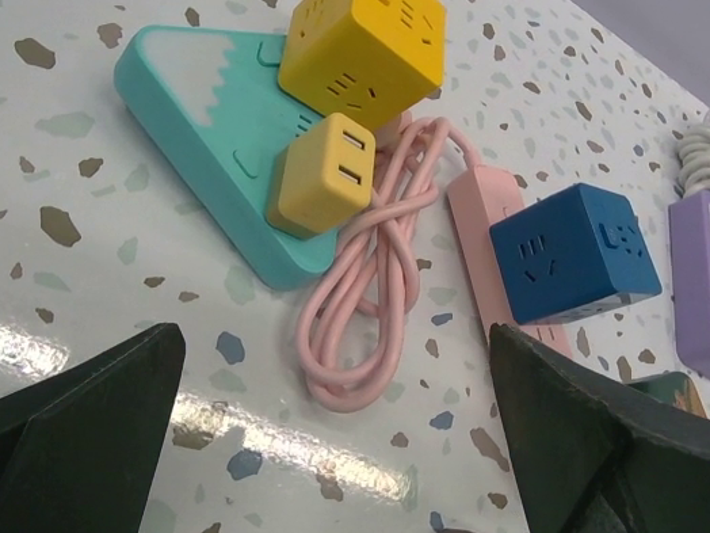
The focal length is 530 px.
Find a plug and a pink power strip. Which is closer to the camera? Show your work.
Plug: pixel (323, 175), depth ≈ 20.8 cm
Pink power strip: pixel (485, 197), depth ≈ 31.8 cm
Depths: 20.8 < 31.8
Closer to the camera: plug
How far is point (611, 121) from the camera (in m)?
0.49
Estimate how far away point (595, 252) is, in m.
0.25
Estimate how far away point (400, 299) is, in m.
0.25
